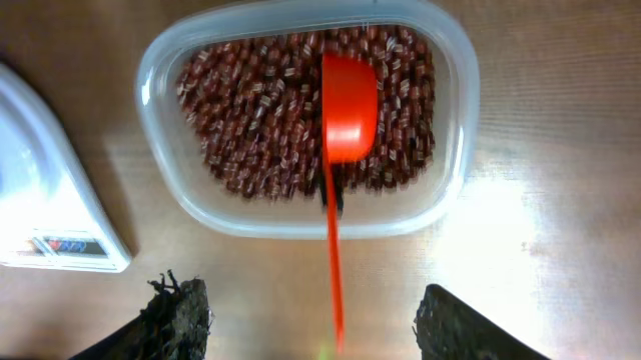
Pixel x=601, y=22 closer than 8 centimetres to the lens? (yes/no) no
At what distance from the camera does pixel x=18, y=238 appear? I need it in centimeters. No need to be exact. Looks like 32 centimetres.
Which is farther from the spot the photo was taken from, pixel x=359, y=147 or pixel x=313, y=212? It would be pixel x=313, y=212.
Can you tell me which is farther away, pixel x=113, y=149 or pixel x=387, y=91? I'd go with pixel x=113, y=149.
what depth is pixel x=425, y=49 at
I need it in centimeters. No need to be exact. Around 15 centimetres.
need distance pixel x=113, y=149 to pixel x=18, y=238
I need it in centimeters. No need to be exact. 16 centimetres
